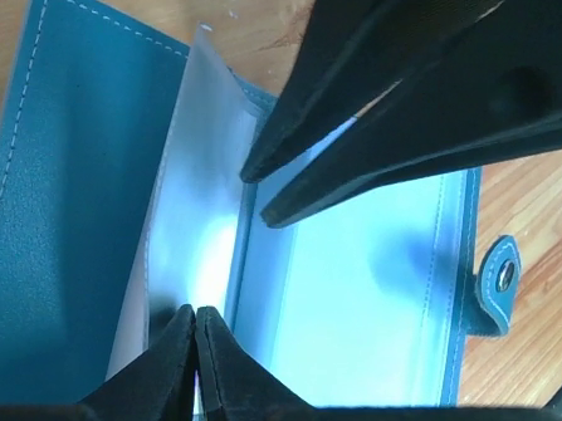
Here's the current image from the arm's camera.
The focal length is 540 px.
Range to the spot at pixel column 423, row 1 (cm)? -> Approximately 9.2 cm.
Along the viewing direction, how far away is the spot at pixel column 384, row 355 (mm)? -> Approximately 196 mm.
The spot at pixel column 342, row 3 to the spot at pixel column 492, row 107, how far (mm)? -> Approximately 31 mm.
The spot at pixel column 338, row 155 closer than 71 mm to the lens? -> No.
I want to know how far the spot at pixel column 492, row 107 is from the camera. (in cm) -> Approximately 8.7 cm.
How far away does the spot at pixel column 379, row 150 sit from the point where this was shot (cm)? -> Approximately 10.7 cm.
